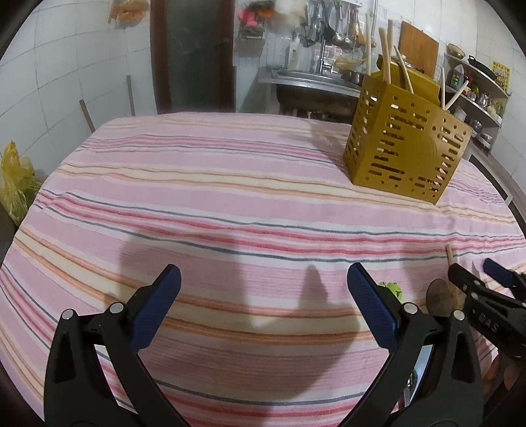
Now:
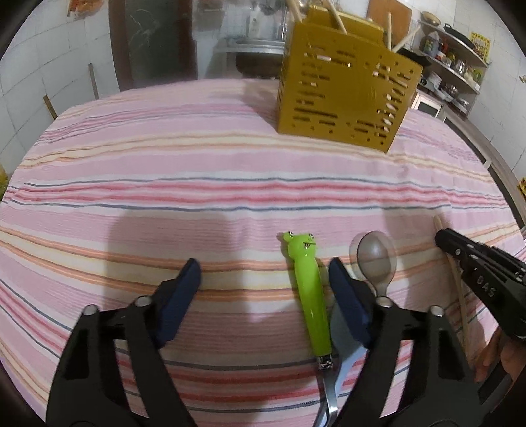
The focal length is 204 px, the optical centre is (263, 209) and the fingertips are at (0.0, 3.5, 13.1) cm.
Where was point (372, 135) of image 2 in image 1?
[427, 189]
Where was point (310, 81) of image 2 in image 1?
[388, 140]
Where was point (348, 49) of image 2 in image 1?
[422, 113]
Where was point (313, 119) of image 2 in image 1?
[385, 174]
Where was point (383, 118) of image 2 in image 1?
[438, 174]
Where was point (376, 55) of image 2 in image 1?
[441, 119]
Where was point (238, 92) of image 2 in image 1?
[306, 134]
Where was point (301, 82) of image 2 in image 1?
[381, 141]
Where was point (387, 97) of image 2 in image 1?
[443, 156]
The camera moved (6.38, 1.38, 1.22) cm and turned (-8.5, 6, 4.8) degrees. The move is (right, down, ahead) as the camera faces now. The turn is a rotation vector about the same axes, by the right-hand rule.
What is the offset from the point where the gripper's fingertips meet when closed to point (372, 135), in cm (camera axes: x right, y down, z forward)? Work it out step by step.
Same point in image 1: (427, 189)
Lens distortion: too large to triangulate
Depth ≈ 21.0 cm
Right of the camera ≈ 13.3 cm
Down from the camera ≈ -9.0 cm
From the fingertips = (right, down, depth) - fingertips = (13.3, -9.0, 21.0) - (0.0, 3.5, 13.1) = (13.3, -12.5, 7.9) cm
Between the fingers? no
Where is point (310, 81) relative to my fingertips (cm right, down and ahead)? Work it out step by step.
Same point in image 1: (388, 140)
Lens distortion: too large to triangulate
Depth ≈ 16.8 cm
Right of the camera ≈ 4.7 cm
Down from the camera ≈ -12.6 cm
From the fingertips = (right, down, depth) - fingertips = (4.7, -12.6, 16.8) - (0.0, 3.5, 13.1) = (4.7, -16.1, 3.7) cm
Between the fingers? no
